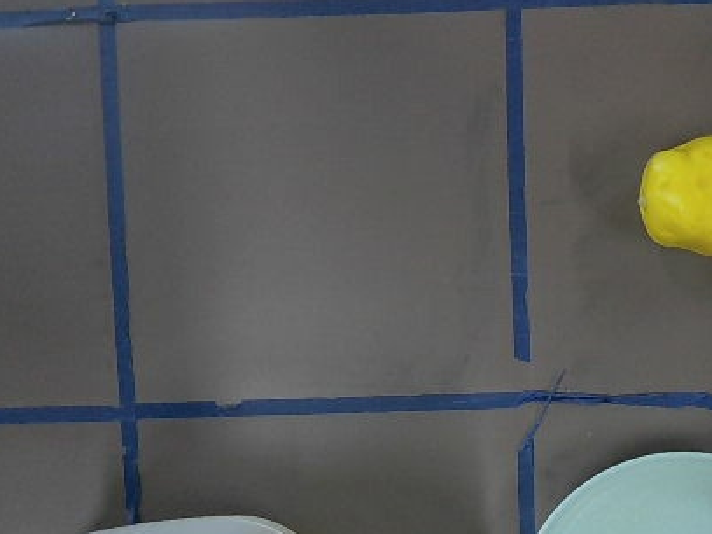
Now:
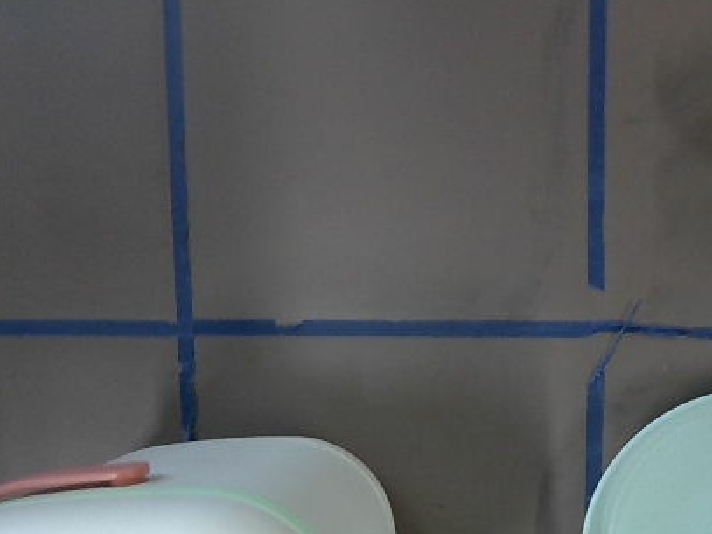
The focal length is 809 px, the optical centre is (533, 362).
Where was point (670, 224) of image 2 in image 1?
[590, 299]
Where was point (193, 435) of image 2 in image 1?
[137, 516]
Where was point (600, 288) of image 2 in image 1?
[527, 359]
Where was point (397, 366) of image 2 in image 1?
[335, 442]
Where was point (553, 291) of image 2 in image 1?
[482, 365]
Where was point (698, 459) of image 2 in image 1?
[625, 521]
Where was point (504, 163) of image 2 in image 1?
[431, 246]
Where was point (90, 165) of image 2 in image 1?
[31, 259]
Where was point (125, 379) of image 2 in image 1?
[68, 463]
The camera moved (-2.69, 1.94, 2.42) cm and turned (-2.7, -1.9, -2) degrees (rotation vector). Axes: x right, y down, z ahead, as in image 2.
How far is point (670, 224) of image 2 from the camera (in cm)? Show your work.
Match in image 1: (590, 299)
Lens distortion: small
Corrected for the turn = (590, 299) rotated by (2.7, 1.9, 2) degrees = (620, 263)
Parallax in x = 620 − 670 = -50 px
Pixels from centre = 620 − 533 = 87 px
Depth = (focal length × move right − pixels from centre × move ahead) / parallax = (809 × (-2.69) − 87 × 2.42) / (-50) = (-2176.21 − 210.54) / (-50) = -2386.75 / (-50) = 47.7 cm
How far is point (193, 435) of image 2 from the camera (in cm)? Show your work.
Match in image 1: (137, 516)
Lens distortion: small
Corrected for the turn = (137, 516) rotated by (2.7, 1.9, 2) degrees = (168, 462)
Parallax in y = 462 − 435 = 27 px
Pixels from centre = 462 − 362 = 100 px
Depth = (focal length × move down − pixels from centre × move ahead) / parallax = (809 × 1.94 − 100 × 2.42) / 27 = (1569.46 − 242) / 27 = 1327.46 / 27 = 49.2 cm
